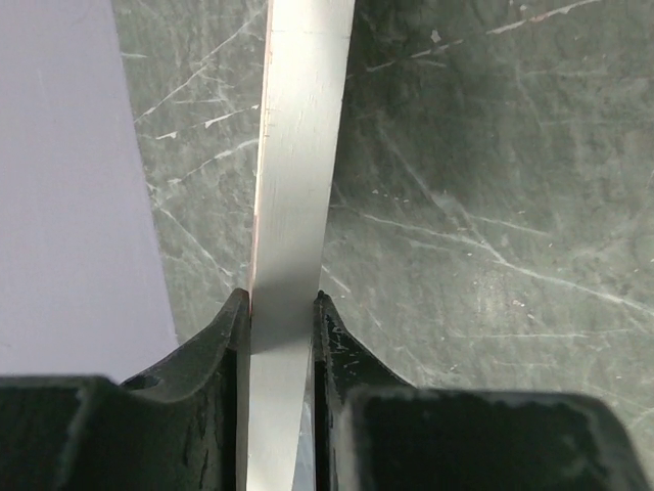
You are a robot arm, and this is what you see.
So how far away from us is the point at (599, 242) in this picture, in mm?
293 millimeters.
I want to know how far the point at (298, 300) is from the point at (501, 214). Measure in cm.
23.9 centimeters.
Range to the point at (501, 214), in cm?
32.7 centimeters.
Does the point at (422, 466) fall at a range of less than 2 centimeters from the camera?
No.
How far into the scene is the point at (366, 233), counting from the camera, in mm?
404 millimeters.
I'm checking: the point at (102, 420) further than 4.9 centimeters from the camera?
No.
